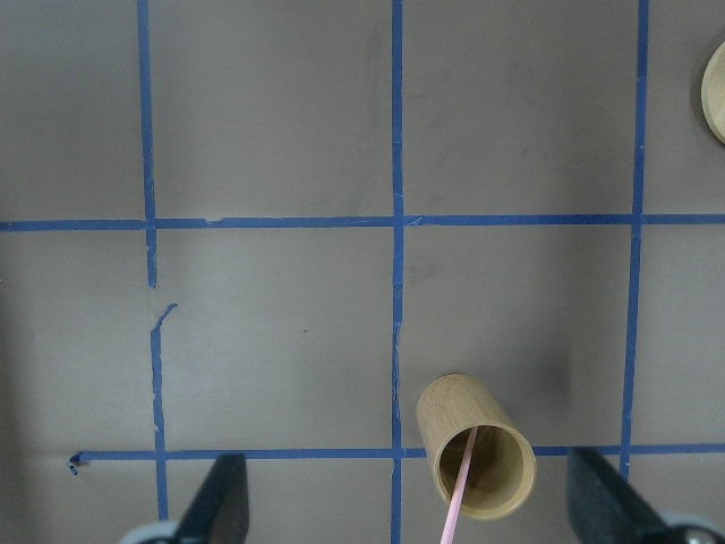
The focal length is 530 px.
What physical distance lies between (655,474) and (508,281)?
259 mm

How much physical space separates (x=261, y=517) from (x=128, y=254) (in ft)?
0.99

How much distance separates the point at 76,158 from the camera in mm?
511

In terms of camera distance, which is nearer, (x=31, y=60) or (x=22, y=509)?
(x=31, y=60)

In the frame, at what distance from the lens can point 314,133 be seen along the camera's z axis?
50.9 centimetres

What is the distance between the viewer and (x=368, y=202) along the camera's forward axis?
1.695 ft

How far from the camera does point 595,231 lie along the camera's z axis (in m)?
0.52

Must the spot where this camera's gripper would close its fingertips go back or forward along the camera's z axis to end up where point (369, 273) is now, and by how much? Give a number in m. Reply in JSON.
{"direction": "forward", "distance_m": 0.364}

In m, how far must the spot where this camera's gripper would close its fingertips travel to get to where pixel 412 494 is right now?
0.43

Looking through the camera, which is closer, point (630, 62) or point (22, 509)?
point (630, 62)

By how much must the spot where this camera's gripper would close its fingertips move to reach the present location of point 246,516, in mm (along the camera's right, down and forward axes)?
(-44, 10, -15)

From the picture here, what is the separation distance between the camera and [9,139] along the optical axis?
508 mm

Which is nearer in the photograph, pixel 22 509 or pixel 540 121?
pixel 540 121

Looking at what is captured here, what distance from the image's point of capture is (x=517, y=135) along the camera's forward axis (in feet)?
1.67

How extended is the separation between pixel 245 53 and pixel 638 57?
37.5 centimetres

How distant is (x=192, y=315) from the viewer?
0.53 meters

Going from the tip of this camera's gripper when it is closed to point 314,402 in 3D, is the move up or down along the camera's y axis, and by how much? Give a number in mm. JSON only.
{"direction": "down", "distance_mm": 76}

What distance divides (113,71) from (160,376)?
0.30m

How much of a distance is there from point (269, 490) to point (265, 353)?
0.15 m

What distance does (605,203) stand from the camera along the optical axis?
518mm

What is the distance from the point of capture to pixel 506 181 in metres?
0.52

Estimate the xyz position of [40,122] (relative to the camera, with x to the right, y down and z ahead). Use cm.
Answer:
(-31.4, -14.4, 50.7)

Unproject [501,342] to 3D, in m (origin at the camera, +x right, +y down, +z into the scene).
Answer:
(0.138, 0.071, 0.532)

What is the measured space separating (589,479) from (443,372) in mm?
409

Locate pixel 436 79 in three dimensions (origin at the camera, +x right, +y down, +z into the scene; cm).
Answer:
(6.9, -18.4, 50.4)
